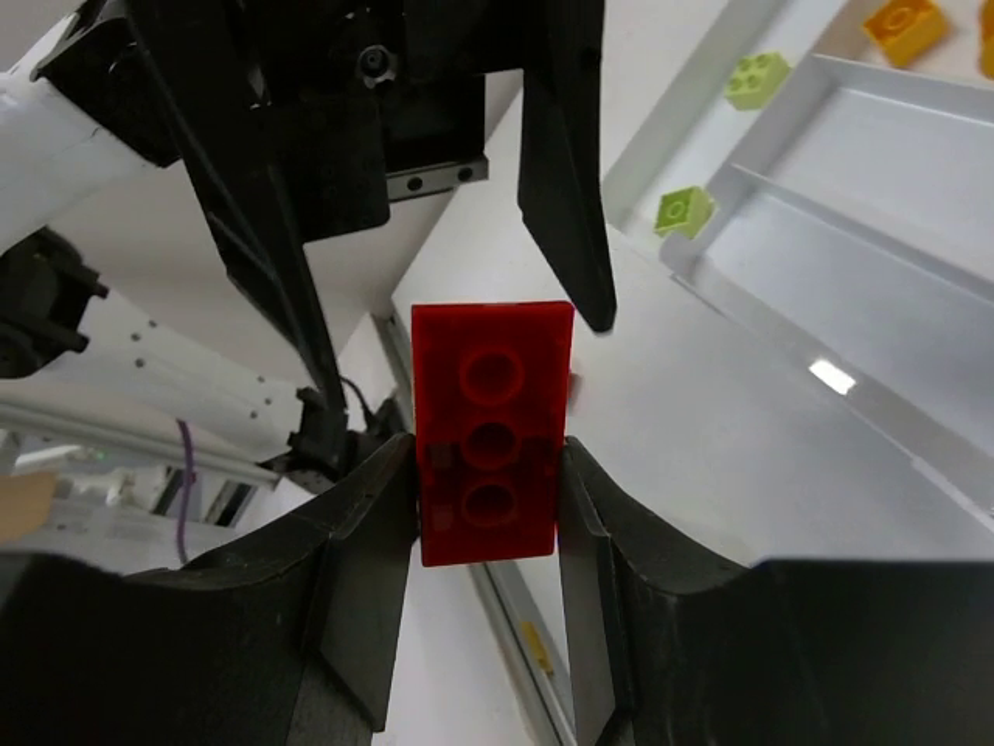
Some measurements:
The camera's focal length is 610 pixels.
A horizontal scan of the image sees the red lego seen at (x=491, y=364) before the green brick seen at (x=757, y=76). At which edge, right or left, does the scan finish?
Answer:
Right
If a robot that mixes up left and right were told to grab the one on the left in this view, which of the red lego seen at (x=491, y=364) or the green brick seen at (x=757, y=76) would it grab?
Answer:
The green brick
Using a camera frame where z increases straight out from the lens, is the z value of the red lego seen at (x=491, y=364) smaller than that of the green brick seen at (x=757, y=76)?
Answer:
Yes
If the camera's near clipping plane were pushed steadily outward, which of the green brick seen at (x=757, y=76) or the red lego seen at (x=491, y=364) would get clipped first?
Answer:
The red lego
